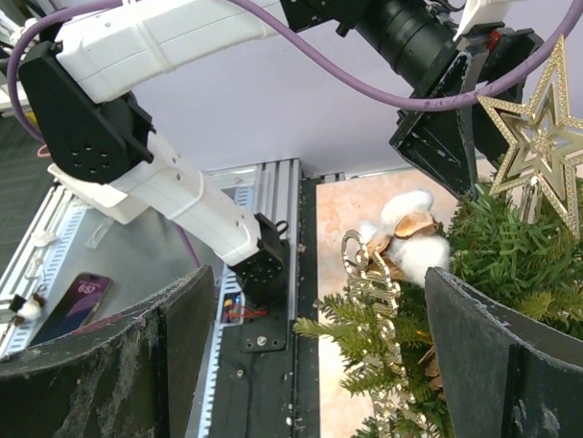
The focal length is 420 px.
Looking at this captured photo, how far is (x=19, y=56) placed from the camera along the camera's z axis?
0.357 meters

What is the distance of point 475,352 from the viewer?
9.6cm

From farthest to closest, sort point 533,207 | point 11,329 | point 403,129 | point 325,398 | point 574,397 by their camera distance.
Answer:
1. point 11,329
2. point 325,398
3. point 403,129
4. point 533,207
5. point 574,397

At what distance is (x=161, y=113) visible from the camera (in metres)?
0.808

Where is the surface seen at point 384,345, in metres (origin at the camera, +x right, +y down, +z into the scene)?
(0.055, 0.074, 0.239)

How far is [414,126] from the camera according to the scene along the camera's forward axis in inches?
12.62

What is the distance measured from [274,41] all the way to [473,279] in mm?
569

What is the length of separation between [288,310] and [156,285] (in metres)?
0.251

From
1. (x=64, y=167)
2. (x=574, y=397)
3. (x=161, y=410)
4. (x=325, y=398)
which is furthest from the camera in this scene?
(x=325, y=398)

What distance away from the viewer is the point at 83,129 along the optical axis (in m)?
0.372

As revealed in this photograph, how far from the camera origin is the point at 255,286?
23.50 inches

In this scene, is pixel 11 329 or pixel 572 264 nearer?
pixel 572 264

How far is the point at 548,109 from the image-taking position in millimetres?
183

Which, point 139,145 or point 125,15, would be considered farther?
point 139,145

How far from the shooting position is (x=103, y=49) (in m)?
0.337

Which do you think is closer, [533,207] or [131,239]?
[533,207]

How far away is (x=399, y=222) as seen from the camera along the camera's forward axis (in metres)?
0.262

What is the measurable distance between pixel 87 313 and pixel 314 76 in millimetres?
562

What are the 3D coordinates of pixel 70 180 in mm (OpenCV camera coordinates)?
(-461, -82, 911)

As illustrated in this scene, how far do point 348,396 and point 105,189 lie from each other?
0.619 m

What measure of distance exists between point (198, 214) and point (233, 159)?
1.327 ft

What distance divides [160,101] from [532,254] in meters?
0.716

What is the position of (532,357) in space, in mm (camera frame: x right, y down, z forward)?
(43, 25, 70)
